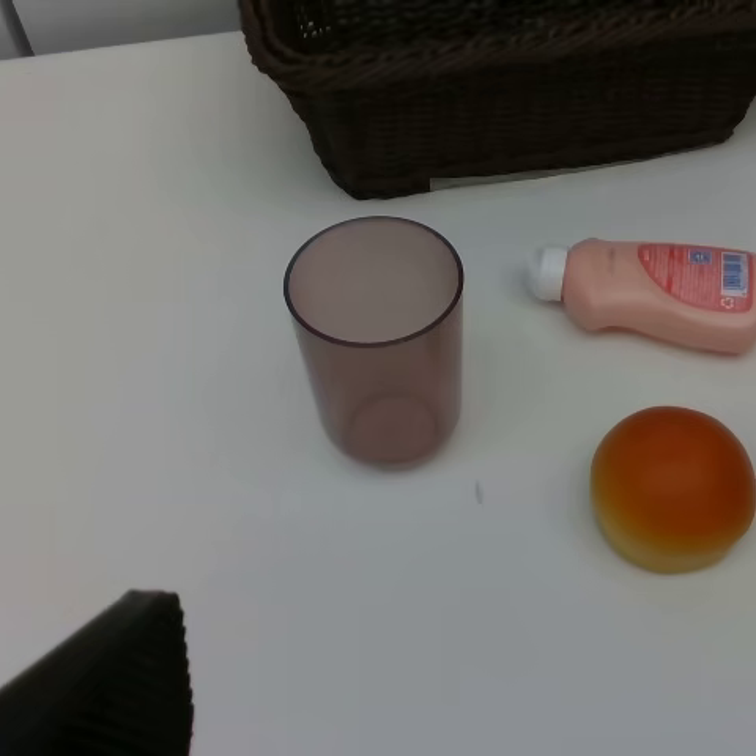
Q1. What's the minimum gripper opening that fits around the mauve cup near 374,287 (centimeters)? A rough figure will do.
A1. 6 centimeters

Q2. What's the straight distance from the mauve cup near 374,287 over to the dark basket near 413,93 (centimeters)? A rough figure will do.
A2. 13 centimeters

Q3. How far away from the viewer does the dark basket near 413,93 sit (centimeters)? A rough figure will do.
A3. 46 centimeters

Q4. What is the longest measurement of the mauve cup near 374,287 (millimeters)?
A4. 107 millimeters

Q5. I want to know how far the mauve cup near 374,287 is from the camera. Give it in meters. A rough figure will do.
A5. 0.39 meters

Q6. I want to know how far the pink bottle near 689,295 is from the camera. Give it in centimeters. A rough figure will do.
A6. 45 centimeters

